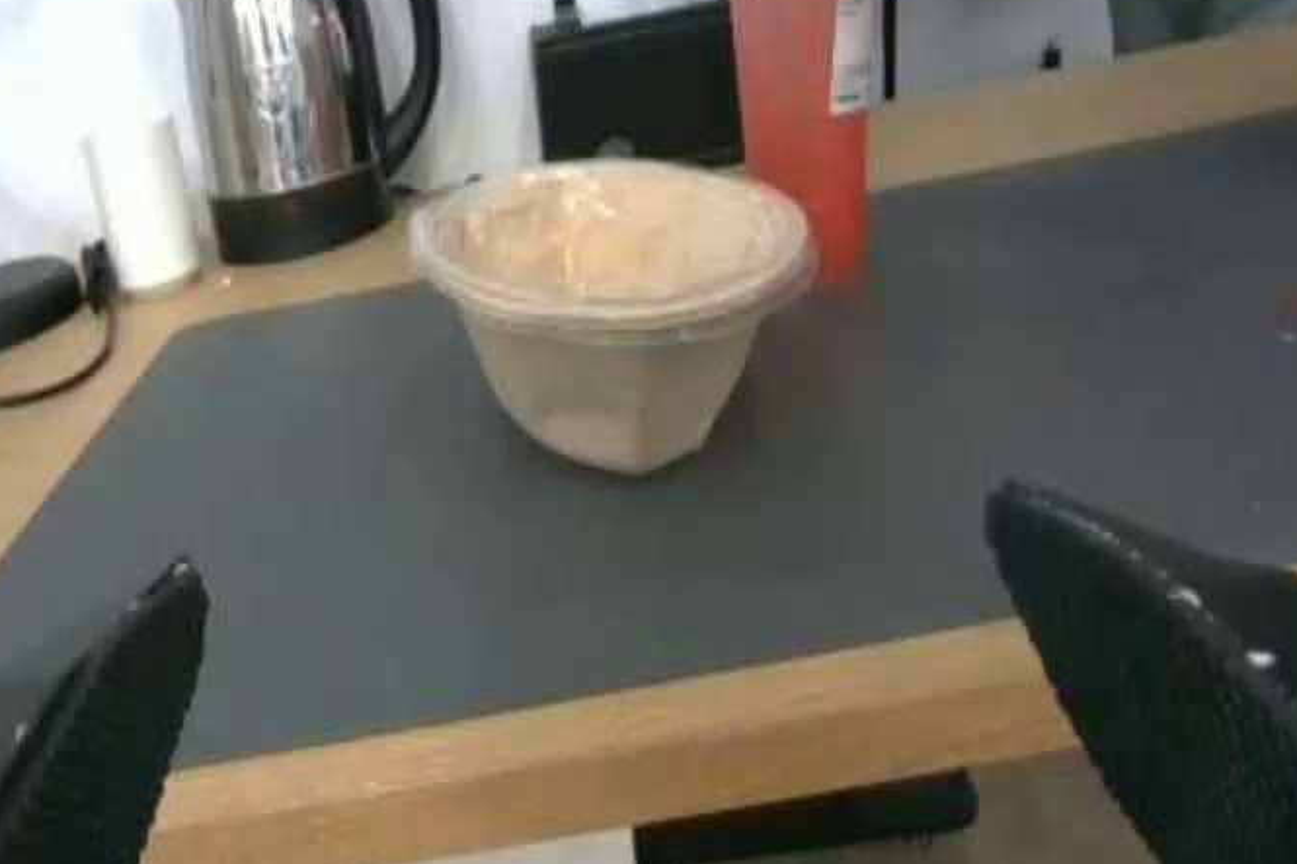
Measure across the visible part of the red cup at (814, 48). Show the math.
Actual size ≈ 6.6 cm
Edge pixels: (736, 48), (874, 48)
Apparent size = 874 - 736 = 138 px
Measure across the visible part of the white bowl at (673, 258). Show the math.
Actual size ≈ 13.9 cm
Edge pixels: (484, 373), (781, 193)
Apparent size = √((781 - 484)² + (373 - 193)²) = 347 px
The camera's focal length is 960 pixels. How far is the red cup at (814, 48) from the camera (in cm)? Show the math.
Depth = focal length × actual size / apparent size = 960 × 6.6 / 138 = 45.9 cm
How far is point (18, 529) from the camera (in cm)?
43.2
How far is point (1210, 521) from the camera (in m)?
0.292
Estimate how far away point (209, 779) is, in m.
0.271
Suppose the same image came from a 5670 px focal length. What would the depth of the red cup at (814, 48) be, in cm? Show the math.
Depth = focal length × actual size / apparent size = 5670 × 6.6 / 138 = 271.2 cm
